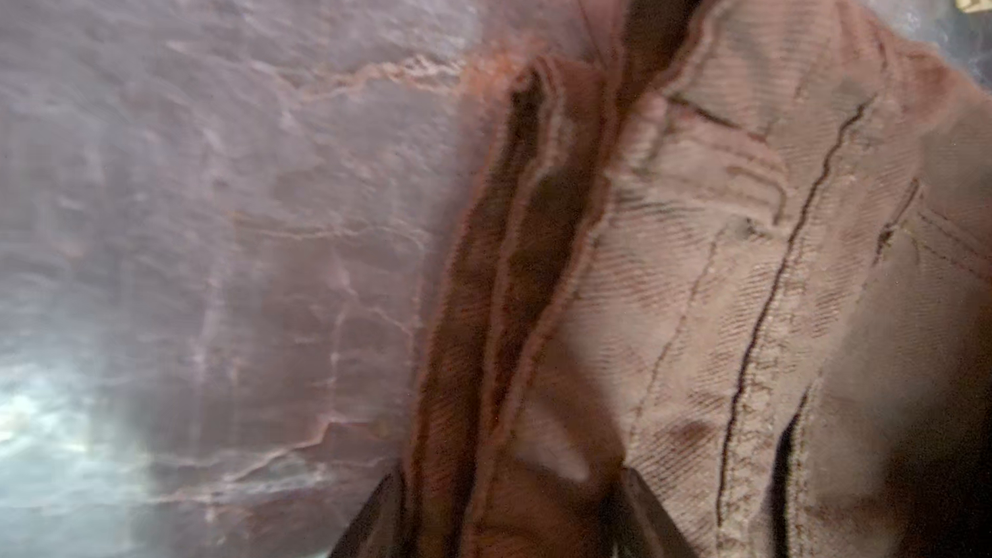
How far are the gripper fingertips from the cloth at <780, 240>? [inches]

~3.0 in

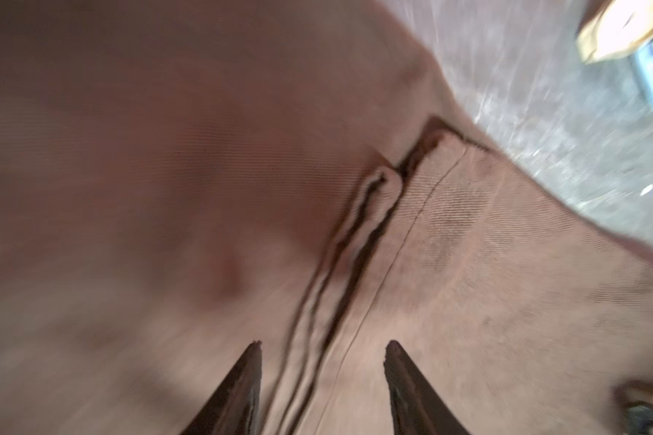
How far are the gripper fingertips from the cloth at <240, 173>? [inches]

~3.2 in

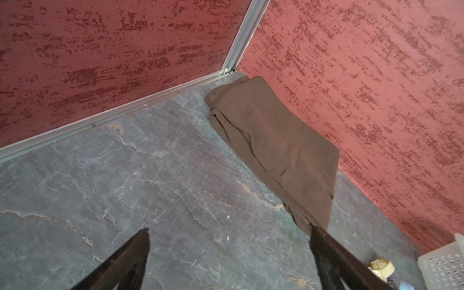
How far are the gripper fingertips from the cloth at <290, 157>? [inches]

~11.6 in

